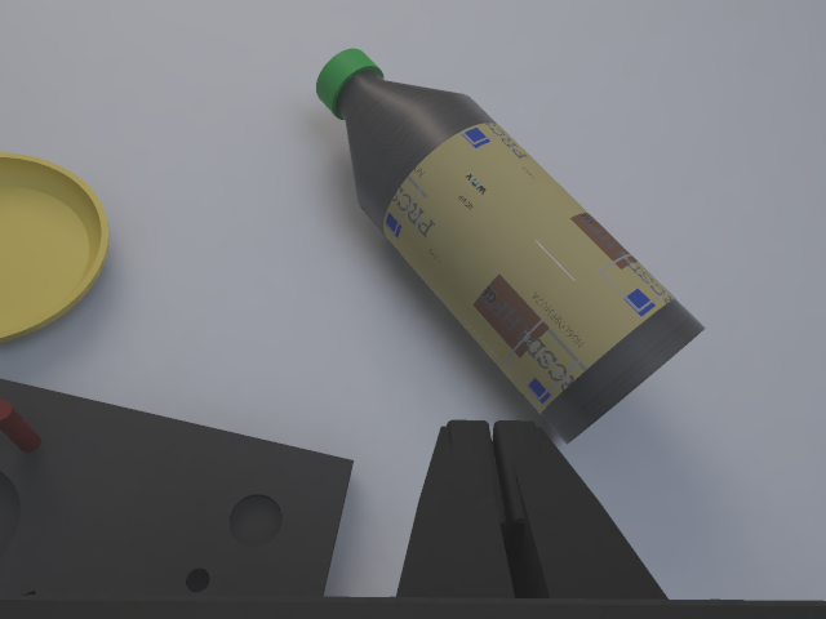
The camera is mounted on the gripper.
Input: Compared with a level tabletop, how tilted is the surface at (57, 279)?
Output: Around 0°.
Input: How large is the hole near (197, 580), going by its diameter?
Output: Around 7 mm.
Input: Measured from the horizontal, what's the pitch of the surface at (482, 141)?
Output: Around 2°.
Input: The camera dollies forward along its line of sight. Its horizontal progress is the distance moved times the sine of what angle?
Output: Around 33°.
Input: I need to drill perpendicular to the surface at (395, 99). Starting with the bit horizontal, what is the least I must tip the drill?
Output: Around 57°.
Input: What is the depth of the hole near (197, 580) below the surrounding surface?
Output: Around 5 mm.
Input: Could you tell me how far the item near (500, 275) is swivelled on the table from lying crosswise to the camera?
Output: Around 51°.
